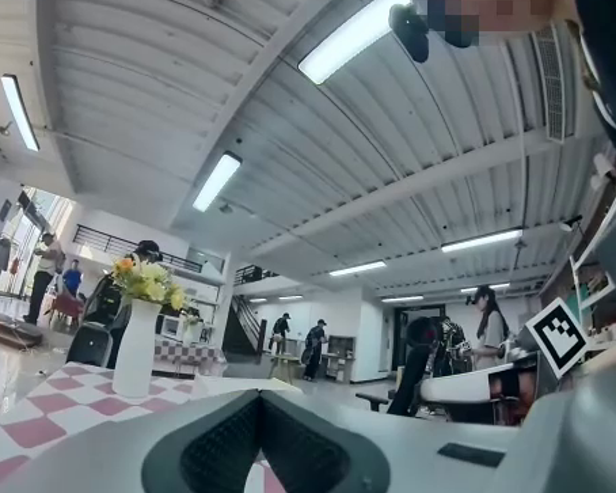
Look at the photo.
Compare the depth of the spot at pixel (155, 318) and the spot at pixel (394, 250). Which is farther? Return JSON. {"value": "spot at pixel (394, 250)"}
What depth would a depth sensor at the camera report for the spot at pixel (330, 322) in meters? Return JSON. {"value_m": 5.25}
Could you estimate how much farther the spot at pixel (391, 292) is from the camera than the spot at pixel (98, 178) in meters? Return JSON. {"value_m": 3.53}
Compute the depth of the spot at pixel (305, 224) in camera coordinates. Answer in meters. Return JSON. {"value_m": 3.55}
